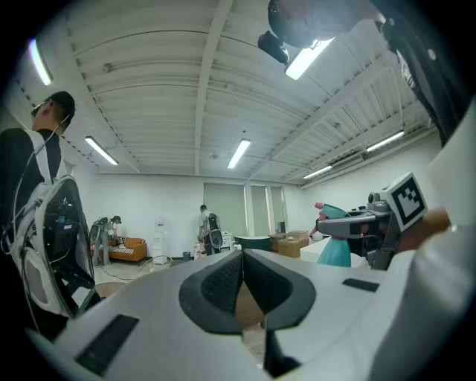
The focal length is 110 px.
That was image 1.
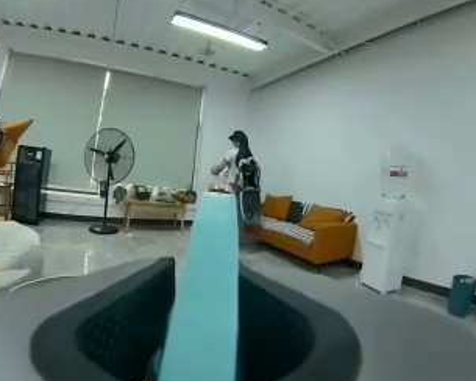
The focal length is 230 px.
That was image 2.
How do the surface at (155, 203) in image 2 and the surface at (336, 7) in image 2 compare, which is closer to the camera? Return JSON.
{"answer": "surface at (336, 7) in image 2"}
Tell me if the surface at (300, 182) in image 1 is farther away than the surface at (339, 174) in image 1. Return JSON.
{"answer": true}
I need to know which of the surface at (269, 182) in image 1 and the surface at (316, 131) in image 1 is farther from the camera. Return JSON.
{"answer": "surface at (269, 182) in image 1"}
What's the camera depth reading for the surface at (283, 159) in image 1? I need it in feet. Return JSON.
{"answer_ft": 10.5}
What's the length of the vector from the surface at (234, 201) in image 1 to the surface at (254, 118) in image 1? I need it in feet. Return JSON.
{"answer_ft": 9.2}
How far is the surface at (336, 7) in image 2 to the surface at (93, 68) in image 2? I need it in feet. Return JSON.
{"answer_ft": 11.8}
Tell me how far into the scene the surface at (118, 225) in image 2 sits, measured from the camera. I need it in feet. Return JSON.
{"answer_ft": 10.7}
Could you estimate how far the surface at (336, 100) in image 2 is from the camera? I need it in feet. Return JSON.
{"answer_ft": 9.3}
